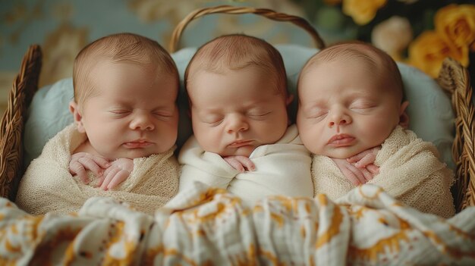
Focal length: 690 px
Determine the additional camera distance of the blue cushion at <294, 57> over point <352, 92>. approximately 107 mm
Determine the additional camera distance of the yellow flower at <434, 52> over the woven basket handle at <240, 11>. approximately 159 mm
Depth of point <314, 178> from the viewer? approximately 673 mm
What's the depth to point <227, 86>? approximately 660 mm
